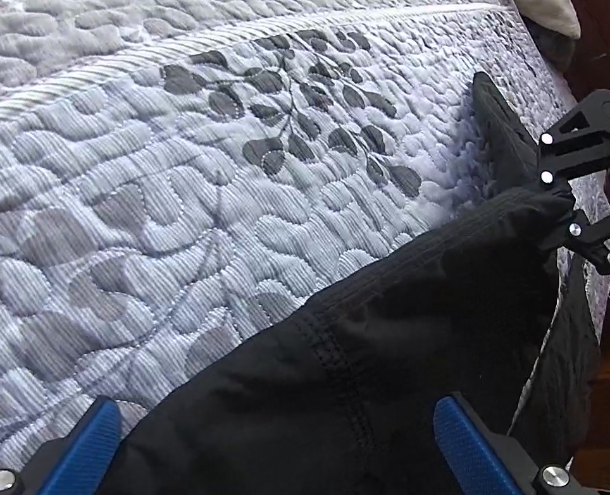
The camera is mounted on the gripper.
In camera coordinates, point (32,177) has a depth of 12.2 cm.
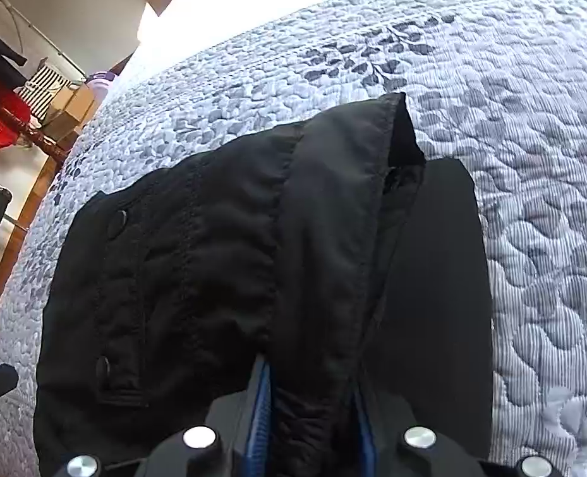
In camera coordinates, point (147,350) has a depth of 15.3 cm.
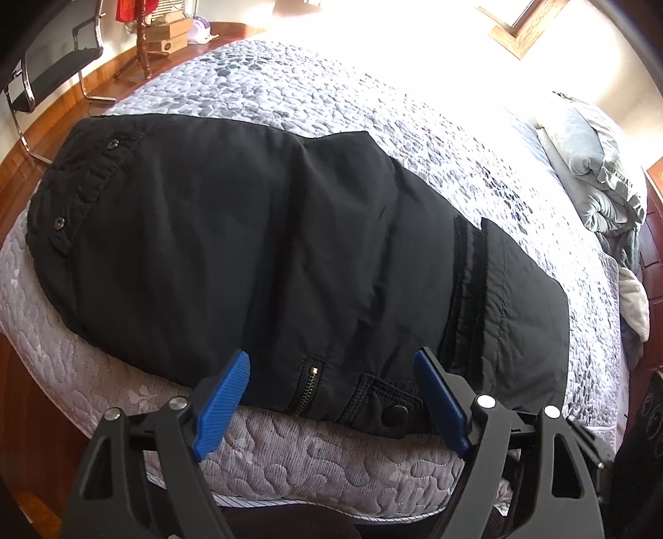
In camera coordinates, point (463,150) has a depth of 41.5 cm.
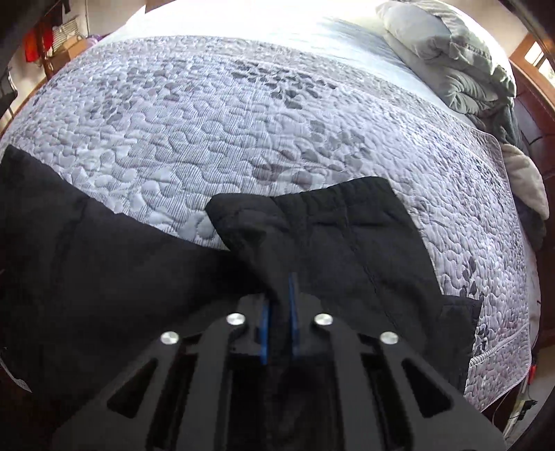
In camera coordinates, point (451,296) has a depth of 16.4 cm.
